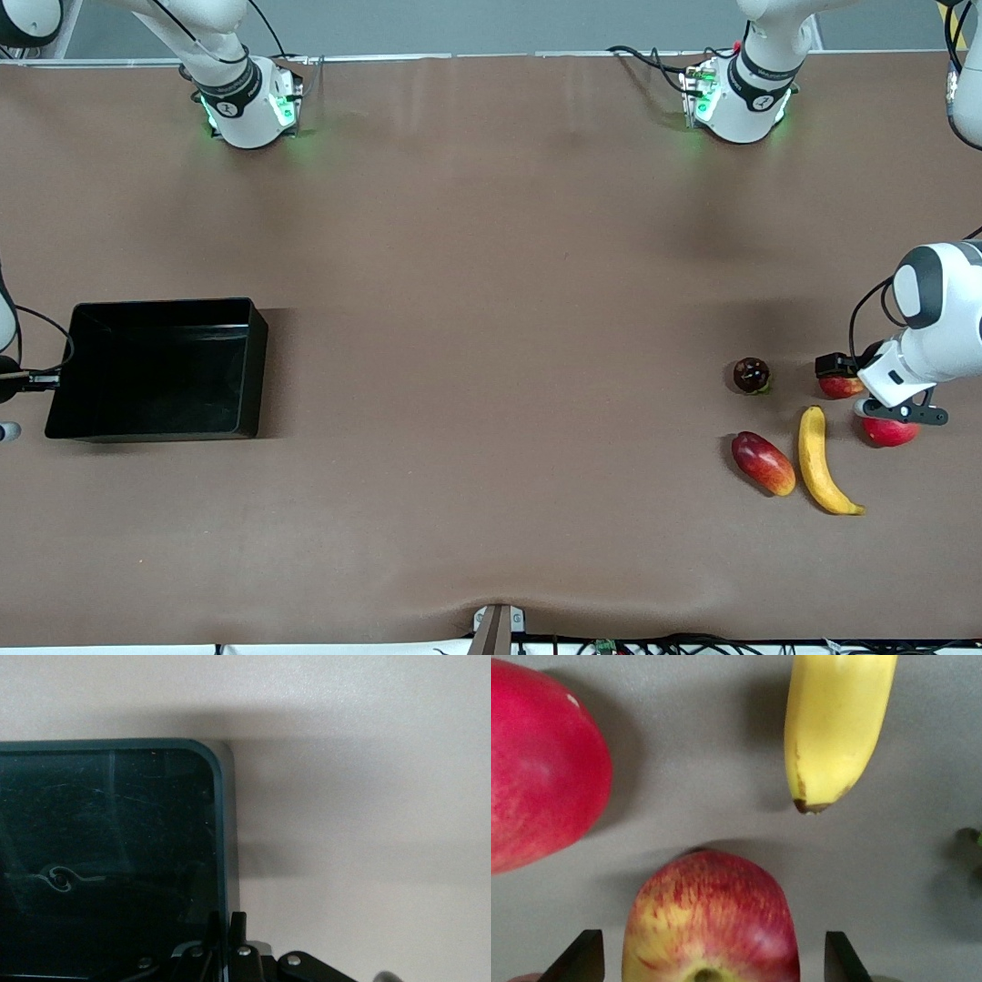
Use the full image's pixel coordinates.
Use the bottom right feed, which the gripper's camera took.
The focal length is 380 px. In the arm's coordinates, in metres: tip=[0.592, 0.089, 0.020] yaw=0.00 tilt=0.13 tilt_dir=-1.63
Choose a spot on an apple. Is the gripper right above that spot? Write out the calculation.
Apple: at (711, 946)
Where the gripper would land: (714, 951)
Gap right in the picture ≈ 0.003 m
Gap up in the picture ≈ 0.026 m
Picture right, in the arm's axes = (cos(yaw), sin(yaw)) = (cos(0.00), sin(0.00)) = (1.000, 0.000)
Picture up, in the arm's axes = (-sin(yaw), cos(yaw)) = (0.000, 1.000)
Move = gap right × picture right + gap up × picture up = 0.003 × (1.000, 0.000) + 0.026 × (0.000, 1.000) = (0.003, 0.026) m
New position = tip + move = (0.592, 0.089) + (0.003, 0.026) = (0.595, 0.115) m
Distance to move = √(0.003² + 0.026²) = 0.026 m
Lined up (within 0.02 m)? 0.026 ≥ 0.02, so no
